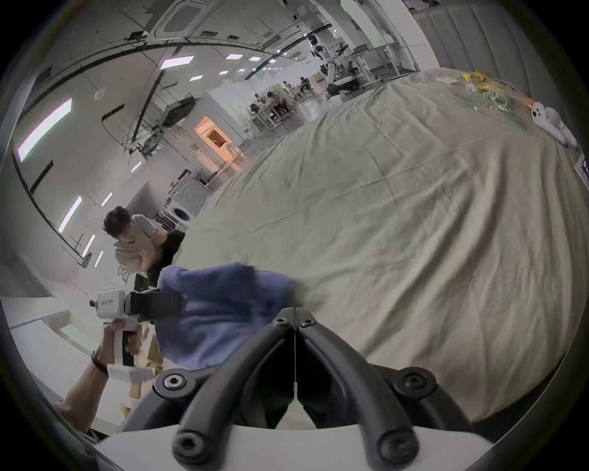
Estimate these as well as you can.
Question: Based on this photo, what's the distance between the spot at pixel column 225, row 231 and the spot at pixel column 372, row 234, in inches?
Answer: ~19.7 inches

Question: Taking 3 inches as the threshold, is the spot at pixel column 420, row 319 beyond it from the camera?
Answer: yes

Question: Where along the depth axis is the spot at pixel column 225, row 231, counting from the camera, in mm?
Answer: ~587 millimetres

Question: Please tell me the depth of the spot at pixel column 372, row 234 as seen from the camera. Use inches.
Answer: ~9.2 inches

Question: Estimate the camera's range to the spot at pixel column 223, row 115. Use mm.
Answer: ~5585 millimetres

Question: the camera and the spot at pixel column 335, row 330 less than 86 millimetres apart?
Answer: no

